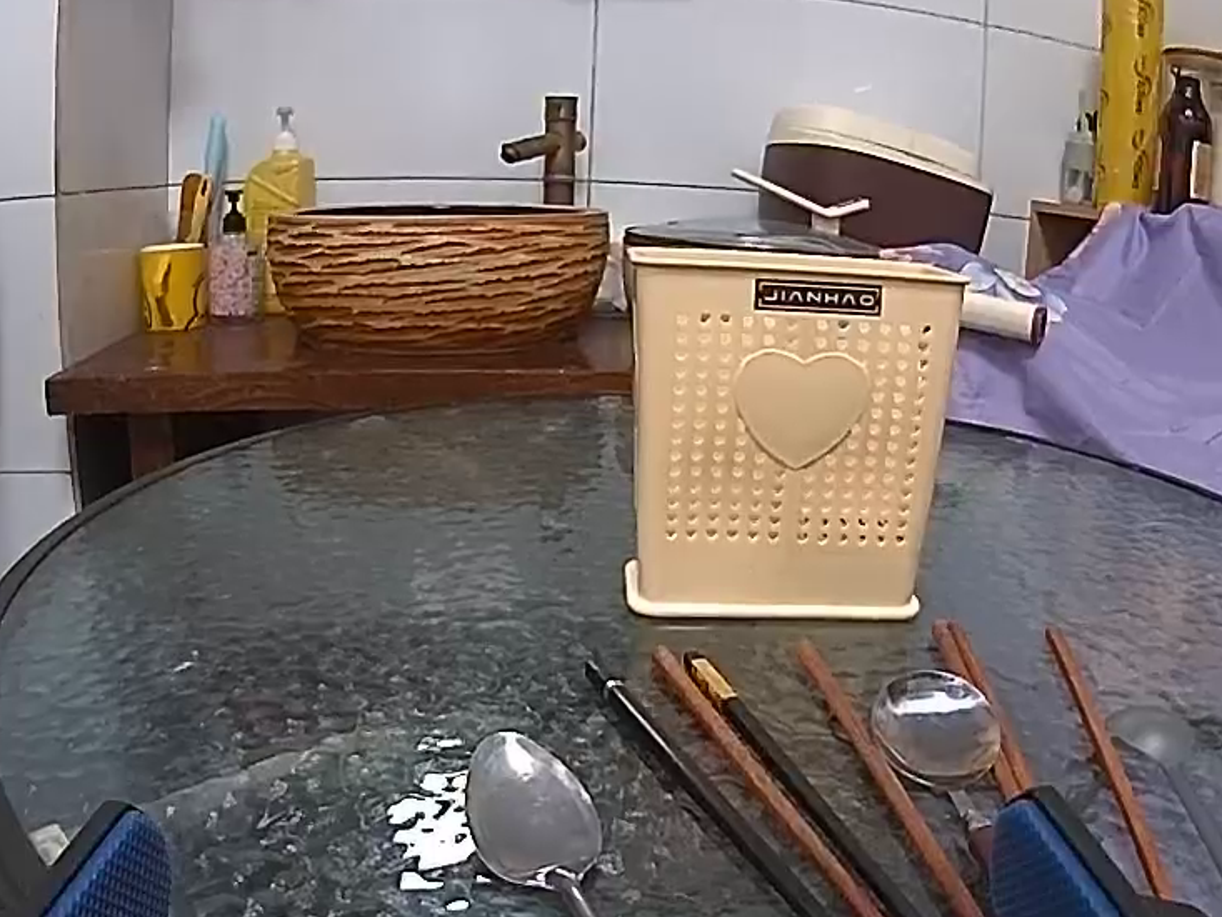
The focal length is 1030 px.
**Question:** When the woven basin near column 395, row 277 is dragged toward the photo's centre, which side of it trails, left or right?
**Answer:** Left.

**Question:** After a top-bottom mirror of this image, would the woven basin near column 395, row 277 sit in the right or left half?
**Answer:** Left.

